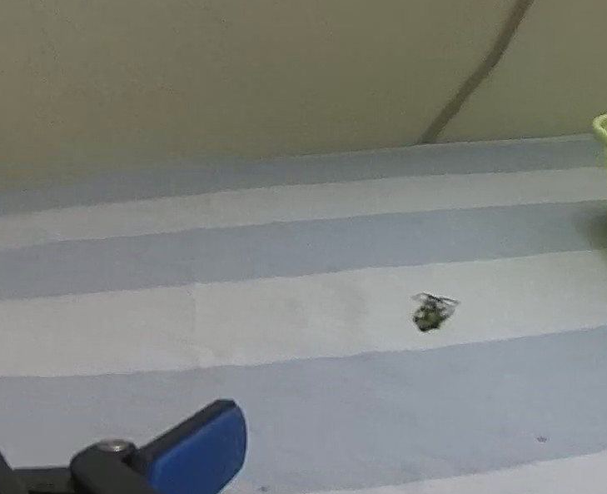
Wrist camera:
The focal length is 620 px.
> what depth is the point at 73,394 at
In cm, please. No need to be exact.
Around 22 centimeters.
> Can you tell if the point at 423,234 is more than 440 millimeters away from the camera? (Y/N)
N
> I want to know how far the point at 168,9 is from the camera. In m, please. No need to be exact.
It's about 0.41 meters away.
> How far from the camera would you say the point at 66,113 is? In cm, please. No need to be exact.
It's about 43 centimeters away.
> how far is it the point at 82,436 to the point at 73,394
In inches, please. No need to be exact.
Estimated: 1 inch.
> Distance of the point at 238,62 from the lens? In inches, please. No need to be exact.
It's roughly 17 inches from the lens.
